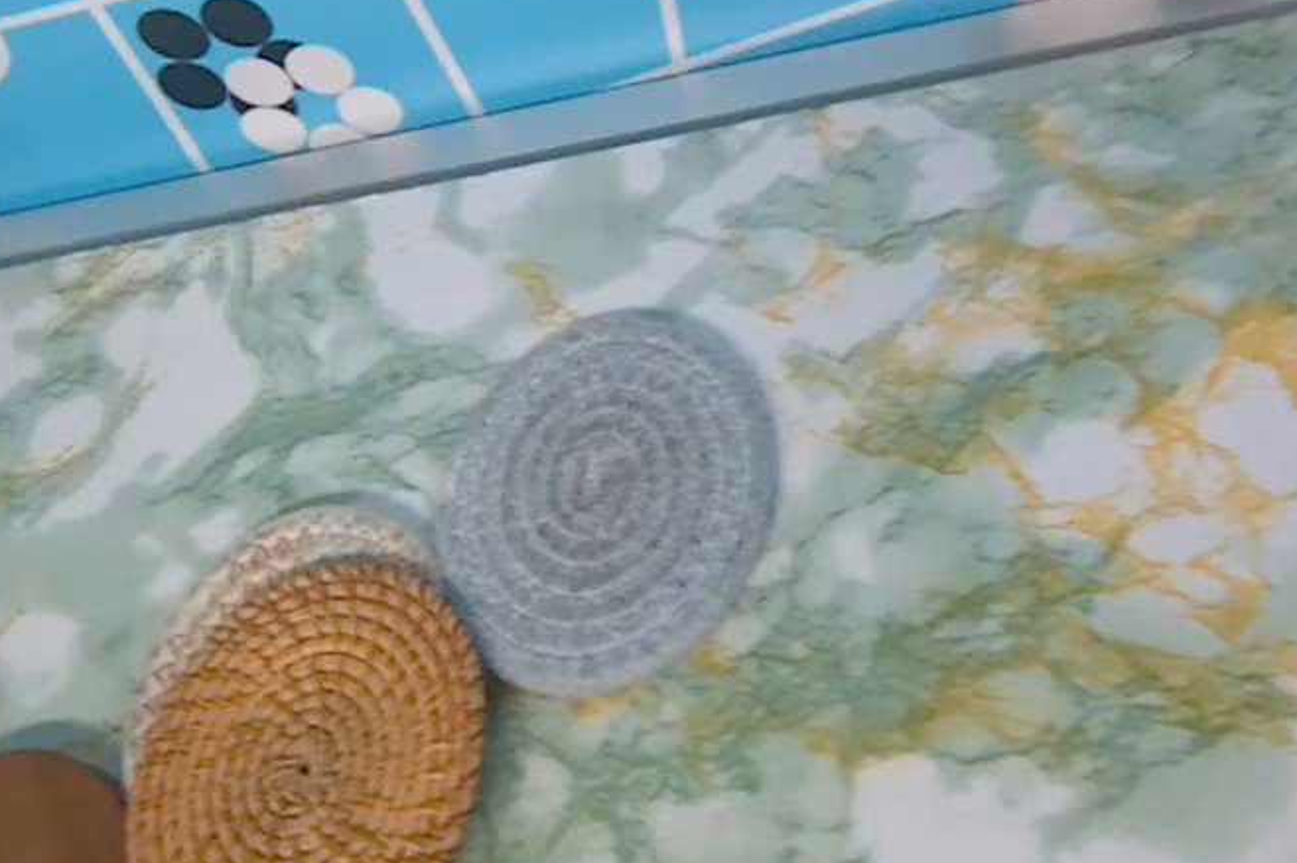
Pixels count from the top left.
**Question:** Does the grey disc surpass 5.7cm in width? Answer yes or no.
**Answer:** yes

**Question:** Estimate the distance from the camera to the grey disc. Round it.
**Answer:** Around 39cm.

